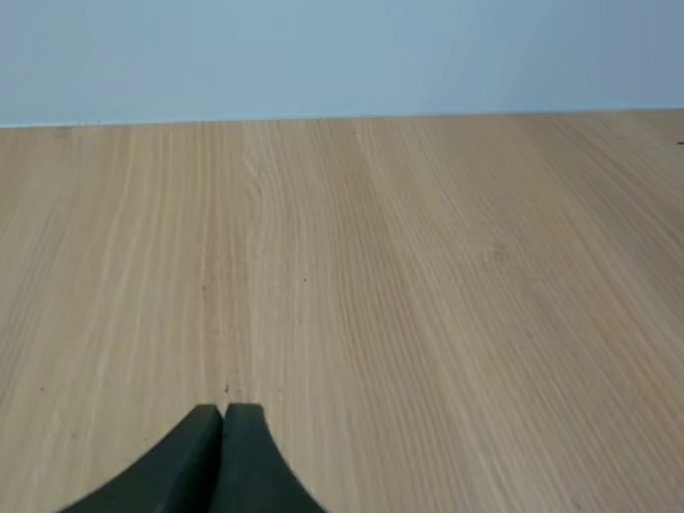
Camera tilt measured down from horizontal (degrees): 40 degrees
